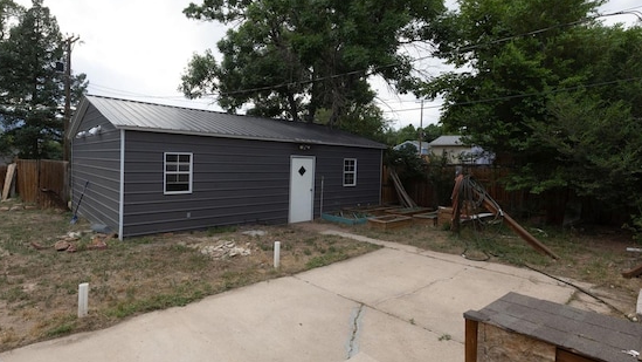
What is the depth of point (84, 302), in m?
3.80
